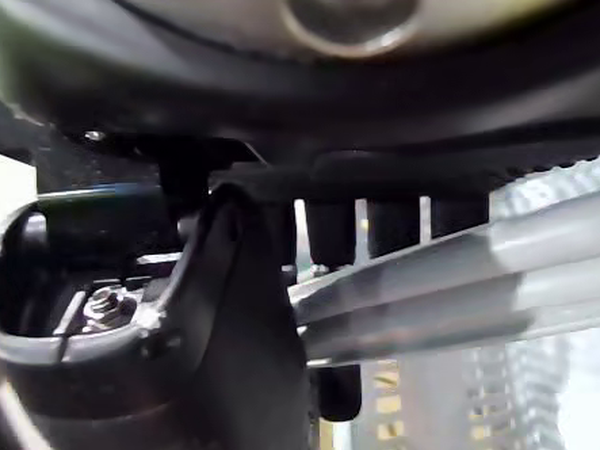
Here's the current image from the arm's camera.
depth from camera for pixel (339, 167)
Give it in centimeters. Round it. 7
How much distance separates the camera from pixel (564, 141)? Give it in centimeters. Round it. 6
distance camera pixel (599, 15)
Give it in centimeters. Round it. 5
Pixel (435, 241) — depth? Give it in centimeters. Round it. 9
